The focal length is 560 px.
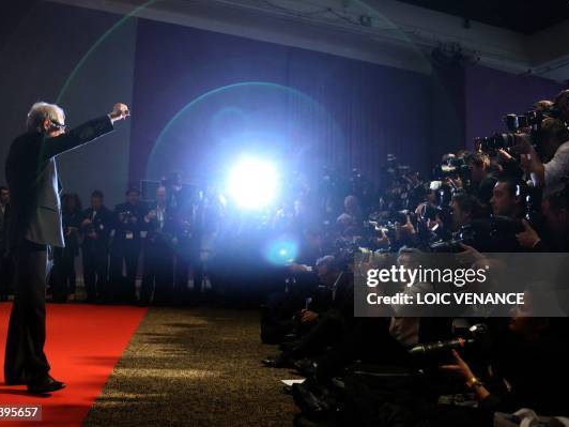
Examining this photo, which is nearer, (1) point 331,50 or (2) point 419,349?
(2) point 419,349

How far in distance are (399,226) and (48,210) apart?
2093mm

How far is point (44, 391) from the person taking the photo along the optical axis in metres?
2.69

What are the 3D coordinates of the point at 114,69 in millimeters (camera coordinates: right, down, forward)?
(-2604, -2219, 8583)

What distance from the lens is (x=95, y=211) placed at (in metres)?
7.29

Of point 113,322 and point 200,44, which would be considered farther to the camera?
point 200,44

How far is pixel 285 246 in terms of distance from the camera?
6.28 metres

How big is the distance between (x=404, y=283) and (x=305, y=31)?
7.46 m

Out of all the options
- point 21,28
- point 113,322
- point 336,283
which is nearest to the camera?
point 336,283

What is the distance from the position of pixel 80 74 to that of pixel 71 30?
66cm

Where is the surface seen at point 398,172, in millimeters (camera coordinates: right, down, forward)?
(1182, -422, 5736)

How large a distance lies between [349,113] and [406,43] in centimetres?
156

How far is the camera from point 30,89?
8.22 meters

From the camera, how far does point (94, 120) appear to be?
273 centimetres

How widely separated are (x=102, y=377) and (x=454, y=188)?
249 centimetres

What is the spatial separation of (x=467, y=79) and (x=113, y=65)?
6154mm

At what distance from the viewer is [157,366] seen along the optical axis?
11.5 feet

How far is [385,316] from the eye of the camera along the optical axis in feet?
8.72

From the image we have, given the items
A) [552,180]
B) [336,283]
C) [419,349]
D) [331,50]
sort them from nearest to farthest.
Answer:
[419,349] → [552,180] → [336,283] → [331,50]

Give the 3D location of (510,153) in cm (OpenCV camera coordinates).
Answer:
(120, -32, 291)

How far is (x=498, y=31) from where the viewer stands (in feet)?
32.6

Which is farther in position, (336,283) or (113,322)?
(113,322)

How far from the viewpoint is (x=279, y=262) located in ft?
22.1
